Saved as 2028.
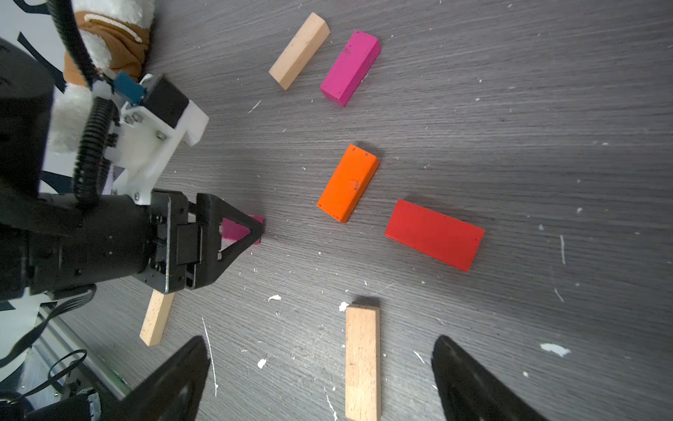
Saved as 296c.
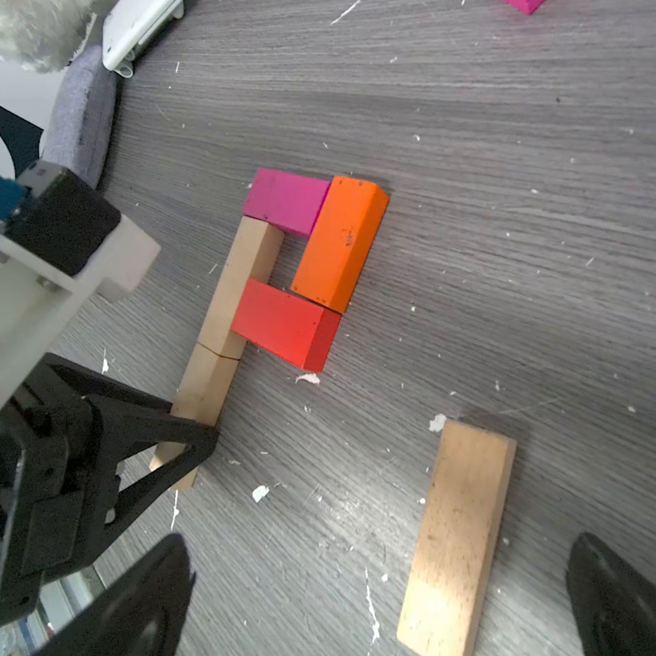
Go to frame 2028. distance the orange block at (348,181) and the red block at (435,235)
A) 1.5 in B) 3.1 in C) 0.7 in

B

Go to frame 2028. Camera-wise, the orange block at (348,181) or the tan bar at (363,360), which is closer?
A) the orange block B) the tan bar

B

